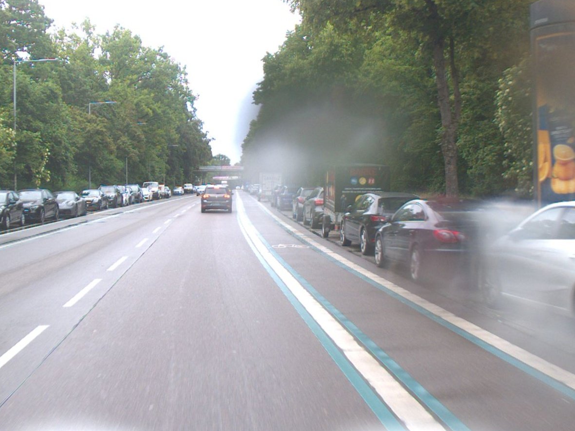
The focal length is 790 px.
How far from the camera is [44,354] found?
7151 millimetres

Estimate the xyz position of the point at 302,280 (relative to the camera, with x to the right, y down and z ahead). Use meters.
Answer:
(0.26, 1.03, 13.26)

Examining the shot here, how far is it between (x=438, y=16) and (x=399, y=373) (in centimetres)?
1713

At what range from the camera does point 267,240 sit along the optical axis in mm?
22722

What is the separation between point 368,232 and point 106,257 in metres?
6.16

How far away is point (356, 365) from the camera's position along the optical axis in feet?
23.3

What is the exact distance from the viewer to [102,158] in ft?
235

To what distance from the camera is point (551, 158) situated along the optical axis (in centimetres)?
1556

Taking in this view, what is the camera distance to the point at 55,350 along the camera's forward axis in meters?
7.43

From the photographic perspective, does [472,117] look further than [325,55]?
No

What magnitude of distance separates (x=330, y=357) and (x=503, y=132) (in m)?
26.9

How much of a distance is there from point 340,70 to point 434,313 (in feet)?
124

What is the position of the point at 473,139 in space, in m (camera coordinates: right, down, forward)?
(7.50, -2.98, 32.57)

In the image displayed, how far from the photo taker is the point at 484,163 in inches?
1257

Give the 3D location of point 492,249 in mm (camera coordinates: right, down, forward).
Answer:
(2776, 440, 10962)

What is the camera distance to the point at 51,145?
45747mm

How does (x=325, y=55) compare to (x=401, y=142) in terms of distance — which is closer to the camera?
(x=325, y=55)

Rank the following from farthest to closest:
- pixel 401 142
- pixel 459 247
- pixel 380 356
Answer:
pixel 401 142 > pixel 459 247 > pixel 380 356

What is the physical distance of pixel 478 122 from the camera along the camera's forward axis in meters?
33.5

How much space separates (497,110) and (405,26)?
39.5 feet

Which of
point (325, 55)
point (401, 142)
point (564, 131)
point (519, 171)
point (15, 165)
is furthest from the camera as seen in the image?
point (401, 142)

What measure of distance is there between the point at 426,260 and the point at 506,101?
1793 centimetres
